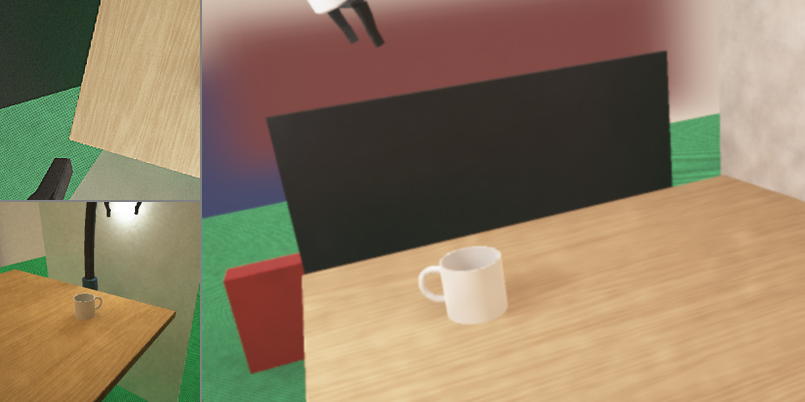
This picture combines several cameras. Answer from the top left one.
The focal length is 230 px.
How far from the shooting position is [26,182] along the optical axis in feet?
5.750

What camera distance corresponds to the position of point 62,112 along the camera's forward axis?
159.5 centimetres

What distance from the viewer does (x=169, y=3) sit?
45.5 cm

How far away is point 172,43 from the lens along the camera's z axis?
466 mm

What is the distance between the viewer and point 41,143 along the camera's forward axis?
167.4 centimetres

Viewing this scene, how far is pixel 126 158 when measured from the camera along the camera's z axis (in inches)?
46.48

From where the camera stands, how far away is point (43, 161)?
5.551 feet
